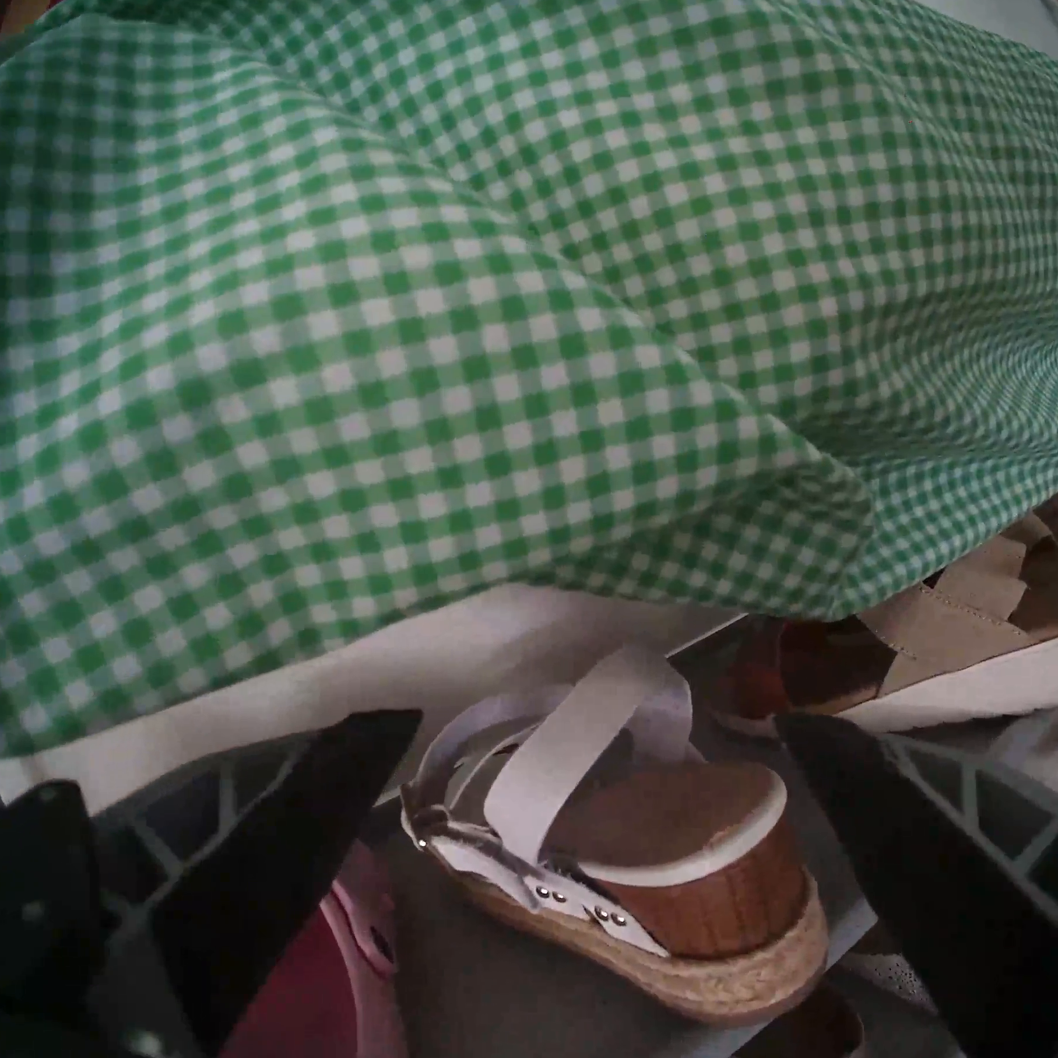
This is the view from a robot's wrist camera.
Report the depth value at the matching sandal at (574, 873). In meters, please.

0.167 meters

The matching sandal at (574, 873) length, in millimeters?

141 millimeters

